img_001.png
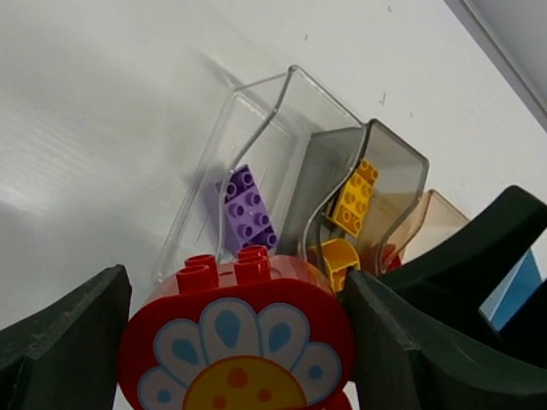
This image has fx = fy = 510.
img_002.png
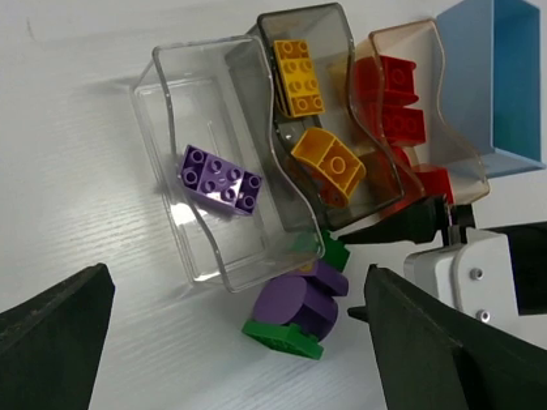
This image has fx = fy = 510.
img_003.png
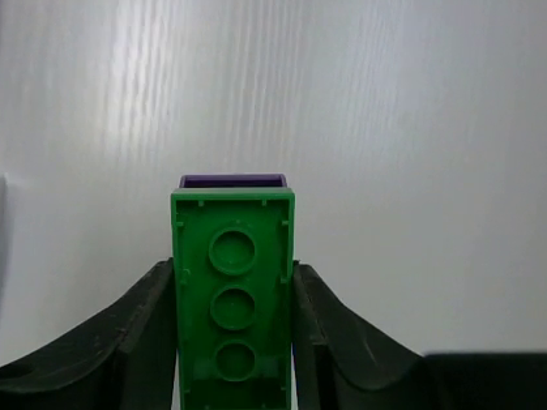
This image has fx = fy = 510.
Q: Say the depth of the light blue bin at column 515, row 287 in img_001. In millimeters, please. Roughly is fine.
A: Approx. 568 mm
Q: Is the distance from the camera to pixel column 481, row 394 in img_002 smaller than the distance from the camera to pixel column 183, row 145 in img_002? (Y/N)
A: Y
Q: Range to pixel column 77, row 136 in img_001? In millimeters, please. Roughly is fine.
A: Approx. 297 mm
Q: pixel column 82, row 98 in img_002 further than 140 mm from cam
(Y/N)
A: Y
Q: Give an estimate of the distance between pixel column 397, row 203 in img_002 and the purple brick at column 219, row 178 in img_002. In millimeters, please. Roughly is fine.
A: Approx. 165 mm
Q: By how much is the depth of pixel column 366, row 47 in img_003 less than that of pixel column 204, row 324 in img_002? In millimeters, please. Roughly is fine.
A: 139 mm
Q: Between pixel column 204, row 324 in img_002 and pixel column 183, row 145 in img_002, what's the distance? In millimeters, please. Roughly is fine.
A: Approx. 133 mm
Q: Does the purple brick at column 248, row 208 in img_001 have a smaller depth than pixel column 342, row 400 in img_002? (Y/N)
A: Y
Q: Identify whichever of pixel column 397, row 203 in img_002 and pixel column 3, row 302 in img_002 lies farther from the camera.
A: Pixel column 397, row 203 in img_002
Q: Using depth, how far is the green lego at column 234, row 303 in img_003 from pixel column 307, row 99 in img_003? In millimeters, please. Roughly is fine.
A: Approx. 121 mm
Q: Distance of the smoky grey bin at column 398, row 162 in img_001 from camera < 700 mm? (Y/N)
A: Y
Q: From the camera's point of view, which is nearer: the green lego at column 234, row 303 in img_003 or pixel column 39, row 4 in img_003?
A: The green lego at column 234, row 303 in img_003
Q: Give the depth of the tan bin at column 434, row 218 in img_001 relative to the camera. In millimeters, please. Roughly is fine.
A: Approx. 459 mm
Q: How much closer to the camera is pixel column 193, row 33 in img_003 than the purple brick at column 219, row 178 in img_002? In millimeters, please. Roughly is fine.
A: 152 mm
